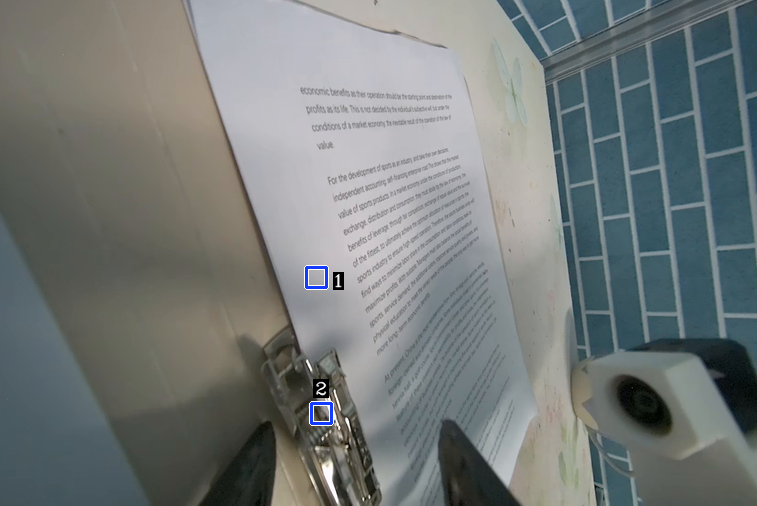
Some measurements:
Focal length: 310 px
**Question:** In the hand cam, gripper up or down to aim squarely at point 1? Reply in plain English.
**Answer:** Going by the hand-eye camera, the hand must shift toward point 1 up.

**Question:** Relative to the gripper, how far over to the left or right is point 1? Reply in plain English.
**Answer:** Measured left/right from the fingertips, point 1 sits 1.4 cm left.

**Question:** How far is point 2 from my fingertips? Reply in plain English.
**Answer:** From the fingertips, the distance to point 2 comes to 1.8 cm.

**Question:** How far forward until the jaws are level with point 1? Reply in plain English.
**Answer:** Counting only the direction the gripper points, point 1 is ahead of the jaw tips by 4.0 cm.

